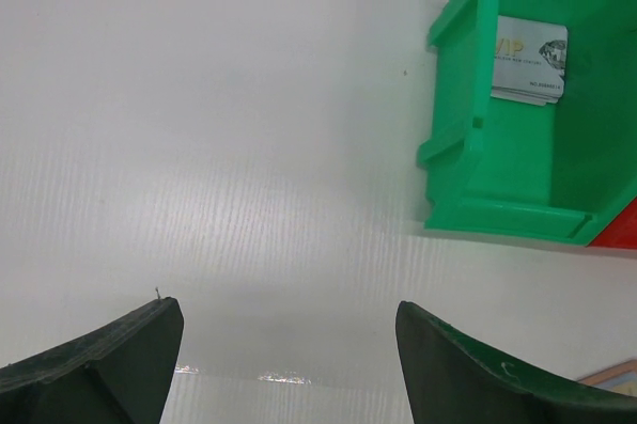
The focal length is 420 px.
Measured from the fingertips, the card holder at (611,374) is 31.1 centimetres away.
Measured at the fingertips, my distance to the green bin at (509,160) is 25.0 centimetres.
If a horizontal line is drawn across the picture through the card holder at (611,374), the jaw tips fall above it.
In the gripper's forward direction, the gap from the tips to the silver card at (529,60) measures 23.3 centimetres.
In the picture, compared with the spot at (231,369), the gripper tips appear higher.
